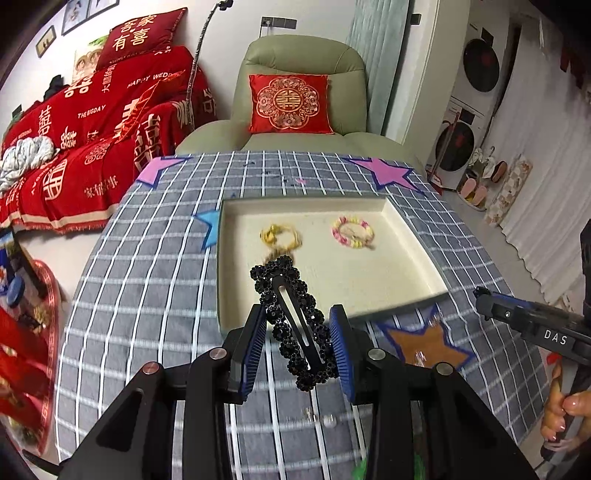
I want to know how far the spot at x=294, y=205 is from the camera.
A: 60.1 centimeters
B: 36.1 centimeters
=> B
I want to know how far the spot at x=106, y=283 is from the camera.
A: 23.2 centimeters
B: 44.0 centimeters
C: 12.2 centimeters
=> A
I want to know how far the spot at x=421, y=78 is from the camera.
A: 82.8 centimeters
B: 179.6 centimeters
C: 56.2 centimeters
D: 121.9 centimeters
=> A
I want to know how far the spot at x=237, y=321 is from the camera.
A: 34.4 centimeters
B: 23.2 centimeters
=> B
